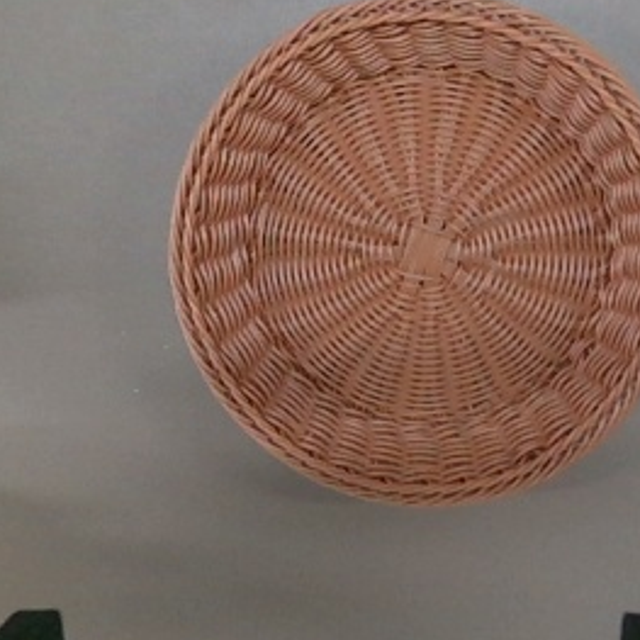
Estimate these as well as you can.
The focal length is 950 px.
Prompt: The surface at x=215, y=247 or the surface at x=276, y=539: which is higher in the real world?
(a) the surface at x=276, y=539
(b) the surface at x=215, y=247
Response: b

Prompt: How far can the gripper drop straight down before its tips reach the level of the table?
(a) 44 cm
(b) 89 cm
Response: a

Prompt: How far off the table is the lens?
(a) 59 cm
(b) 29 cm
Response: a

